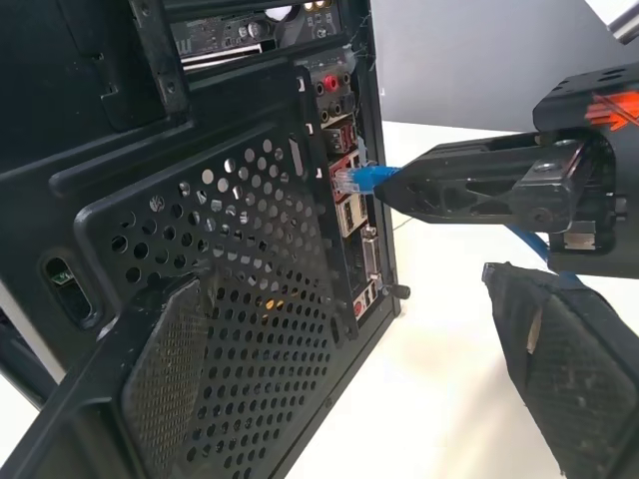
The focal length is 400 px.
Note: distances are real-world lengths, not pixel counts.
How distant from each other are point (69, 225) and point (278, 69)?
9.8 centimetres

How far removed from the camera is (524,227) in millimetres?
105

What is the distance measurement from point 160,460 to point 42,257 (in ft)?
0.214

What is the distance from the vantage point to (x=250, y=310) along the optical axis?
0.164 meters

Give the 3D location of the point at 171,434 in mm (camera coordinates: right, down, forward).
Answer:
(-27, 35, 70)

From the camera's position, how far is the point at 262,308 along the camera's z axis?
16.9 centimetres

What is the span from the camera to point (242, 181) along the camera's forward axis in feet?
0.493

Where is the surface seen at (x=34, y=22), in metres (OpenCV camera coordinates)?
(-0.068, -0.052, 0.093)

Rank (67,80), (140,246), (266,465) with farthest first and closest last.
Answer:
(266,465), (140,246), (67,80)

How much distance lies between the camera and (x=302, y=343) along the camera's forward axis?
0.197m

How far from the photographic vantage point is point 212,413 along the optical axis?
15.4 cm

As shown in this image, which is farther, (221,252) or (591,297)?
(221,252)

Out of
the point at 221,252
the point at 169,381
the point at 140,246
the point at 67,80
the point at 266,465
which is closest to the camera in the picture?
the point at 169,381

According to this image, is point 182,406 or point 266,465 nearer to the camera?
point 182,406

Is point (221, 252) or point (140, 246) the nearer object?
point (140, 246)

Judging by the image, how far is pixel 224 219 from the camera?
5.72 inches

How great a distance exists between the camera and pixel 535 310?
7.7 centimetres

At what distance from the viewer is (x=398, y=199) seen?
0.167 metres

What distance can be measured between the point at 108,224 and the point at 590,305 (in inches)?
4.60

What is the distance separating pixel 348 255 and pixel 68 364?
0.490 feet

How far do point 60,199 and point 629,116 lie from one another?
152mm

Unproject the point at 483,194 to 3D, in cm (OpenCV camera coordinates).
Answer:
(5.5, -1.6, 13.1)

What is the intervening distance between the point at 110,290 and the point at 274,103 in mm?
93
